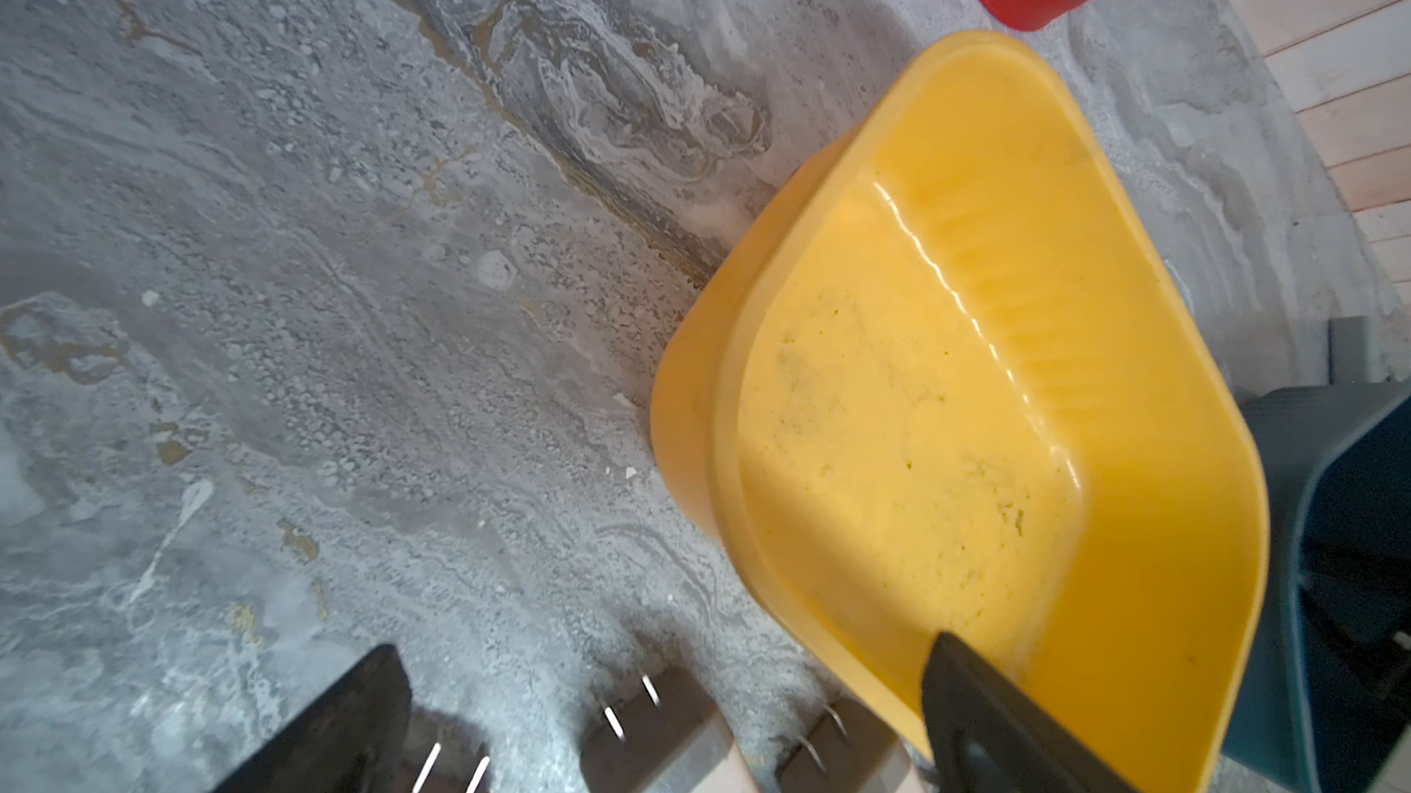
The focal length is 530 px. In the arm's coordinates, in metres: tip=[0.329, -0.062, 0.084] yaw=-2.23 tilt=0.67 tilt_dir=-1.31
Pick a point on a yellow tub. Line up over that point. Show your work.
Yellow tub: pixel (952, 440)
Spot straight below the gripper: (565, 553)
Gap right in the picture: about 0.161 m
Gap up in the picture: about 0.025 m
Picture right, in the arm's axes = (cos(yaw), sin(yaw)) = (cos(-2.23), sin(-2.23)) = (-0.612, -0.790)
Picture up, in the arm's axes = (-sin(yaw), cos(yaw)) = (0.790, -0.612)
Move = gap right * picture right + gap up * picture up = 0.161 * (-0.612, -0.790) + 0.025 * (0.790, -0.612) = (-0.079, -0.142) m
Target = tip + move = (0.329, -0.062) + (-0.079, -0.142) = (0.250, -0.204) m
Distance to move = sqrt((-0.079)^2 + (-0.142)^2) = 0.162 m
Lined up to begin with (within 0.02 m)? 0.162 >= 0.02, so no
